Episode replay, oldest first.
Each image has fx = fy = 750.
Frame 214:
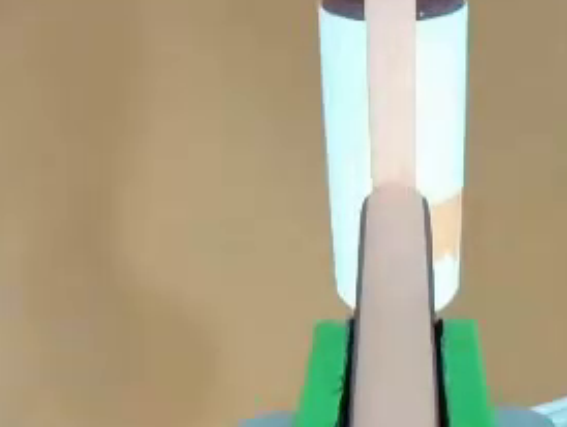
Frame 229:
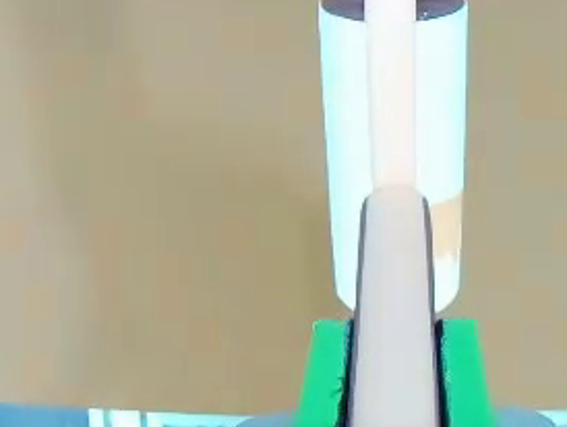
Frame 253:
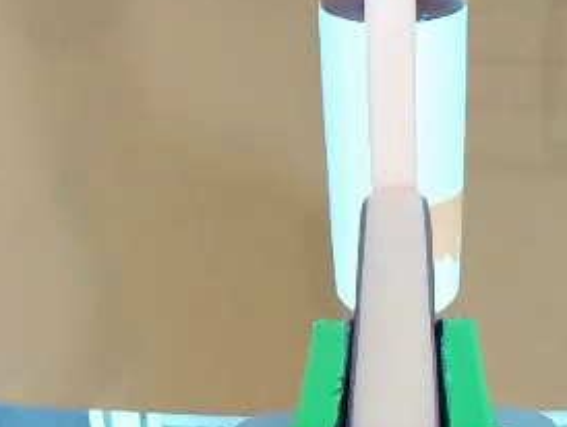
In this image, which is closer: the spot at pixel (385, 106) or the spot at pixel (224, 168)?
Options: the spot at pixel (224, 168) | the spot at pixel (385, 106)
the spot at pixel (385, 106)
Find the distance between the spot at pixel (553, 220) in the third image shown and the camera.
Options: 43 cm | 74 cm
43 cm
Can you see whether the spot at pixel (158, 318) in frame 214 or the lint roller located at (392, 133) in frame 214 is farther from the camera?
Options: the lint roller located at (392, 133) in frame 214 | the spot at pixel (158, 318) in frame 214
the spot at pixel (158, 318) in frame 214
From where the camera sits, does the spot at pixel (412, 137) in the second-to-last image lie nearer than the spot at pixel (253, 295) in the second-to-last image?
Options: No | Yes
Yes
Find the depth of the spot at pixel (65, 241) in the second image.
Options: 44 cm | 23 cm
44 cm
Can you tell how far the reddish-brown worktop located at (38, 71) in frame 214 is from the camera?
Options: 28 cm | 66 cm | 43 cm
43 cm
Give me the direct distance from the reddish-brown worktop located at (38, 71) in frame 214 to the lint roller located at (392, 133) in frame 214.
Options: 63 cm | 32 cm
32 cm
